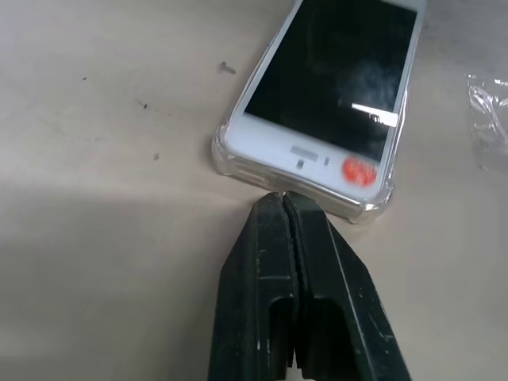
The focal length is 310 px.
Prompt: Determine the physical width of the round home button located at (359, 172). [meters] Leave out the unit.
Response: 0.011

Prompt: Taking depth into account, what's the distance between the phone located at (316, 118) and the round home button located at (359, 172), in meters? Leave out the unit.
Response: 0.024

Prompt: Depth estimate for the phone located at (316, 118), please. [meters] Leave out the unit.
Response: 0.109

